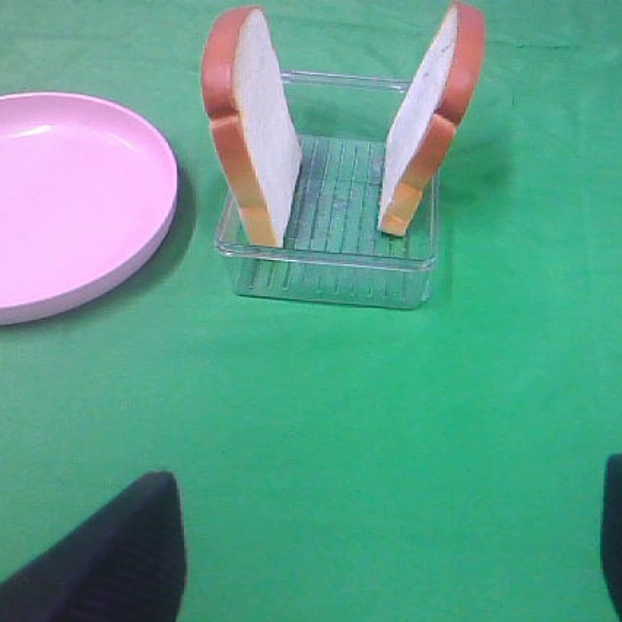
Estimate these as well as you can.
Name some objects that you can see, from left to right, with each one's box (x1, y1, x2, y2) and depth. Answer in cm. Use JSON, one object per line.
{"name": "bread slice", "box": [201, 6, 302, 247], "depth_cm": 43.8}
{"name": "bread slice", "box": [378, 1, 485, 235], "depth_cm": 44.9}

